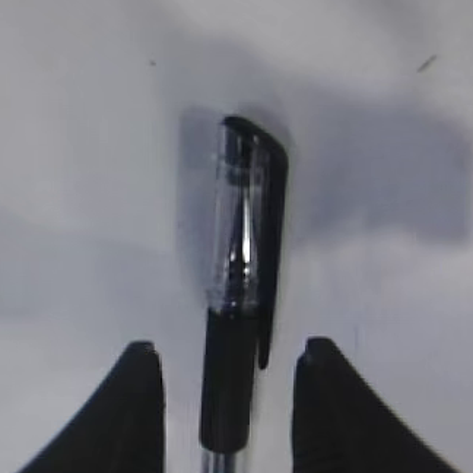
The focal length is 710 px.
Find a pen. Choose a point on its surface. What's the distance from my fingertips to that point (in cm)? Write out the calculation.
Where the fingertips would meet: at (223, 360), depth ≈ 12.1 cm
Pen: at (253, 158), depth ≈ 12.8 cm
Ahead = object depth - fingertip depth = 12.8 - 12.1 = 0.7 cm
Right of the fingertips ≈ 0.5 cm
Down from the fingertips ≈ -3.5 cm
Straight-line distance = √(ahead² + right² + down²) = √(0.7² + 0.5² + (-3.5)²) = 3.6 cm
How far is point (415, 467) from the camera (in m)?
0.079
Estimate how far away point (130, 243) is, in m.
0.142
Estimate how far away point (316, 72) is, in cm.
13.0
